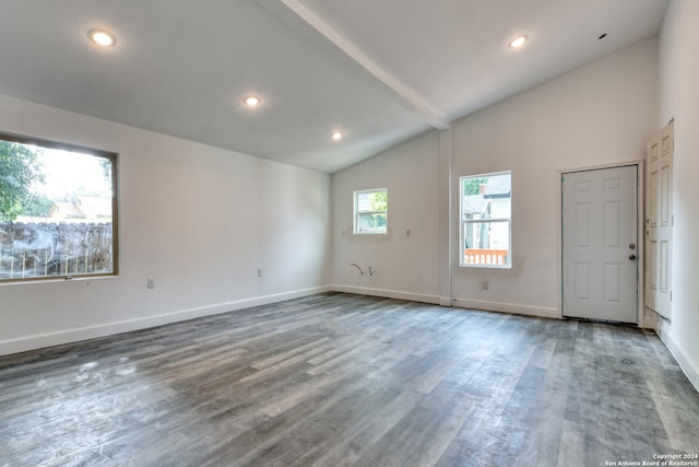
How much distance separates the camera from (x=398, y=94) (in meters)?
3.88

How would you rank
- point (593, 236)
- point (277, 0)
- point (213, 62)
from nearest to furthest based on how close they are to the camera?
point (277, 0) → point (213, 62) → point (593, 236)

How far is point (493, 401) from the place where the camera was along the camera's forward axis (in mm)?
2191

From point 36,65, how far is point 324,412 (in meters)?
3.63

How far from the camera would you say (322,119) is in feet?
14.4

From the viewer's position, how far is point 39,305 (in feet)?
10.8

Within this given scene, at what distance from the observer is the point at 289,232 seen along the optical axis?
236 inches

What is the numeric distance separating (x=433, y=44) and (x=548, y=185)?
2683 millimetres

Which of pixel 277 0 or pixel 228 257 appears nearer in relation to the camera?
pixel 277 0

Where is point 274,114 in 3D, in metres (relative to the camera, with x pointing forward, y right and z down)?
(4.06, -0.94, -1.50)

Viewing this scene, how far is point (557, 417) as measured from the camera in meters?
2.00

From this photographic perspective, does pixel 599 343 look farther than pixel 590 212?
No

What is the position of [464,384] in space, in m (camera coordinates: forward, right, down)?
(2.46, 0.88, 1.15)

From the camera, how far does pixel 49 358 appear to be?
303 centimetres

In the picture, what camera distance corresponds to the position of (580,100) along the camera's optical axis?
436cm

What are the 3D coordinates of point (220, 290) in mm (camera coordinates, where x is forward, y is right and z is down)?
(4871, -1961, 860)

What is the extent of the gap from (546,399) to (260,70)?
3.66 meters

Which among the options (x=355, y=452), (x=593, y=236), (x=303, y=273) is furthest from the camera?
(x=303, y=273)

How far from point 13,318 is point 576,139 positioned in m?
6.84

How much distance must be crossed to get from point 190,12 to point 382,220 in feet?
14.9

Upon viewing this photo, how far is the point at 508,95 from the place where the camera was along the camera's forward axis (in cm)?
477

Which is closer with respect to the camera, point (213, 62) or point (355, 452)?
point (355, 452)

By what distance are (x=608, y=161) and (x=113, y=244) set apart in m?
6.33
